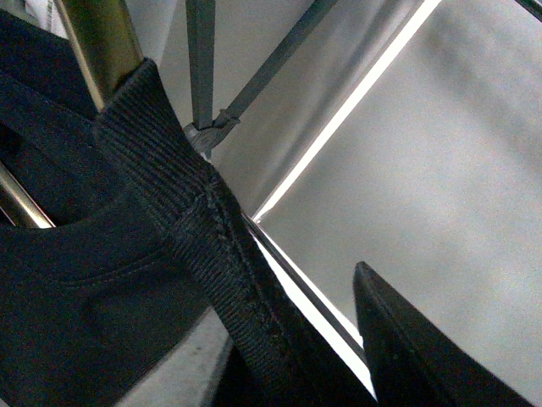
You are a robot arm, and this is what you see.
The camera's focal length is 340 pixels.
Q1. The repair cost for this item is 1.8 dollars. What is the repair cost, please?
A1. 1.8 dollars

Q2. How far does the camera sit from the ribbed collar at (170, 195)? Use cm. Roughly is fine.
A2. 6 cm

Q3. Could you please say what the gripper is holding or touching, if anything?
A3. It seems to be touching dark ribbed fabric.

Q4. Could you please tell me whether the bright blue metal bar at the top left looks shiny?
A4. The shiny bar is gold-coloured, not blue.

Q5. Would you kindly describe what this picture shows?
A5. A close, tilted view of a dark garment with a ribbed band against gold-coloured metal bars, with a grey frame, pale panels and a bright strip of light behind it.

